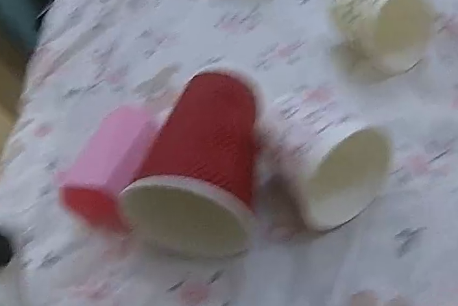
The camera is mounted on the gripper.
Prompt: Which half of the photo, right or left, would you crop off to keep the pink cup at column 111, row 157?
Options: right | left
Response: right

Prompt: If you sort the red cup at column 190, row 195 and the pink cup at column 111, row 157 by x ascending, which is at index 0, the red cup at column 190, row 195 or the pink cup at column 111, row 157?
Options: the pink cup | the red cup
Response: the pink cup

